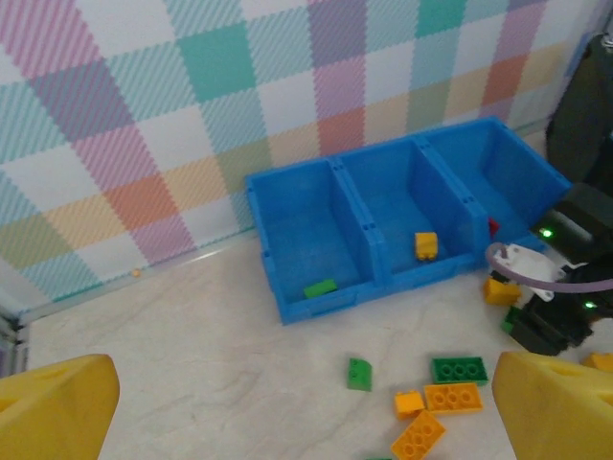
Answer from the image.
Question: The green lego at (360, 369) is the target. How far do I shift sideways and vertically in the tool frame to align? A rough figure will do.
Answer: Right 3 inches, down 12 inches

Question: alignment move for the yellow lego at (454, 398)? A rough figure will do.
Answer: Right 7 inches, down 12 inches

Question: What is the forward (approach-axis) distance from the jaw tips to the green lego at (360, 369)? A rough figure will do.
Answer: About 11 inches

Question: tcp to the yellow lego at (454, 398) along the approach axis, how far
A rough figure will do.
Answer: About 10 inches

